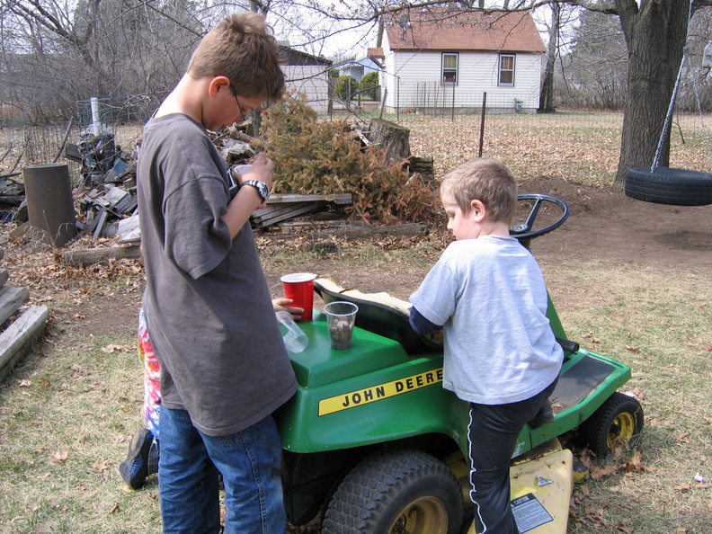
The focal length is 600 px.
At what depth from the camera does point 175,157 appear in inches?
58.6

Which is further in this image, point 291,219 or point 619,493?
point 291,219

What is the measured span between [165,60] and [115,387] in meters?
9.03

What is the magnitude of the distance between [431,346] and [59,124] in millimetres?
12070

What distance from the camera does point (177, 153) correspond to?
4.89ft

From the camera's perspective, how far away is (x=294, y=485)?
2.17 m

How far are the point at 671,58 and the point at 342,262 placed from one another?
264 inches

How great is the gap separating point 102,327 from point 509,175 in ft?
12.8

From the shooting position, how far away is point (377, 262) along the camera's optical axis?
669 cm

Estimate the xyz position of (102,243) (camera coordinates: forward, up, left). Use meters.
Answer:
(7.19, 0.28, 3.01)

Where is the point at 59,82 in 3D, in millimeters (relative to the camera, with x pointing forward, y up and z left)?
(13844, 4232, 6786)

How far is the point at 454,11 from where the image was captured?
9539 mm

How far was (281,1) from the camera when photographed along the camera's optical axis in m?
8.77

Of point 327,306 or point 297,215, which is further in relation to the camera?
point 297,215

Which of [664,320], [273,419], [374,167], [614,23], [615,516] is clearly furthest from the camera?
[614,23]

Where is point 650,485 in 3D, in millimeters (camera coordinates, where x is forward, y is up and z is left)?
(2896, -1045, -1411)

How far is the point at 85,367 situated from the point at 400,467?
9.65 ft

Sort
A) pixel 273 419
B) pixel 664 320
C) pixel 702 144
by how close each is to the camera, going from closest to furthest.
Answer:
pixel 273 419
pixel 664 320
pixel 702 144

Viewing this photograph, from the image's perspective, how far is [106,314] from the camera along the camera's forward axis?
17.1 ft

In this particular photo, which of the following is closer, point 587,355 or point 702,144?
point 587,355

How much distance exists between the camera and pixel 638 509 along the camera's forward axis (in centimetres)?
273

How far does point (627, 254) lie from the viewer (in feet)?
23.4

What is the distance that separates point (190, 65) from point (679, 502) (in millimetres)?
2760
